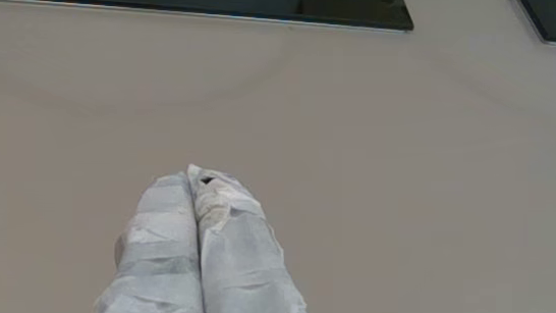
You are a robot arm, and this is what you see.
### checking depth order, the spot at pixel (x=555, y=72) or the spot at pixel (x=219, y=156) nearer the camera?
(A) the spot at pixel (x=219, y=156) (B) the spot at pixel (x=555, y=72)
A

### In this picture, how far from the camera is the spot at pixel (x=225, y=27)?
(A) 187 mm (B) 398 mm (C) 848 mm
B

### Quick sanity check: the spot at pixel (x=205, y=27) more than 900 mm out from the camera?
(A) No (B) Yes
A

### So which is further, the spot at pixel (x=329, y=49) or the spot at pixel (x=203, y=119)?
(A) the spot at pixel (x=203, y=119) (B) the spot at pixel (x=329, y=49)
B

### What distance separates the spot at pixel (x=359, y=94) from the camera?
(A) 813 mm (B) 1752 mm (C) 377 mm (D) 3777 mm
C

